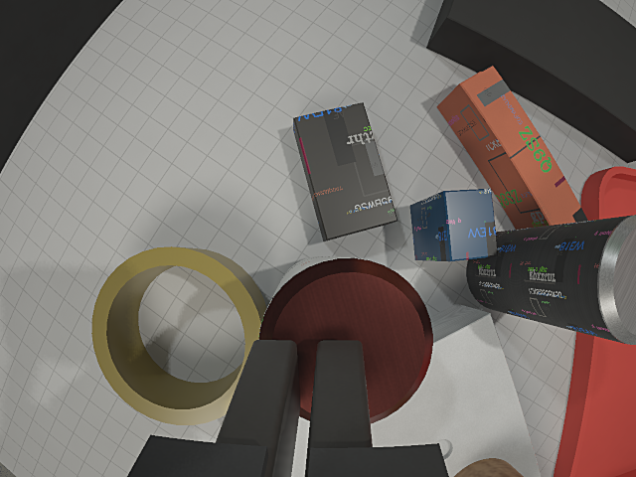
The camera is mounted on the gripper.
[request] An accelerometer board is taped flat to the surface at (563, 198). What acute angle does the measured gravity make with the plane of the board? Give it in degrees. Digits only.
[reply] 90
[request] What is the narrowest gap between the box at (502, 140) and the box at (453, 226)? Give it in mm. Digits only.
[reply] 32
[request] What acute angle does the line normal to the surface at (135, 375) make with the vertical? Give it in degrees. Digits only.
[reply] 90
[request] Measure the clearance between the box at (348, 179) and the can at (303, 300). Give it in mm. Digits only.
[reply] 9
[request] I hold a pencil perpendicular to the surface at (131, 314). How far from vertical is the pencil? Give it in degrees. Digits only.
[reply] 90
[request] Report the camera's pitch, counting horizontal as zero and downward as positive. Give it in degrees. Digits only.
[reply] 86
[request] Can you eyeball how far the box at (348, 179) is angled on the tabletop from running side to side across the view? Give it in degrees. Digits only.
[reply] 75
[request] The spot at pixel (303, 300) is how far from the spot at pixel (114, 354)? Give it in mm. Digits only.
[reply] 143
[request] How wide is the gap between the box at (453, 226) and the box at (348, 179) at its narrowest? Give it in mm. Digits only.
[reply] 15
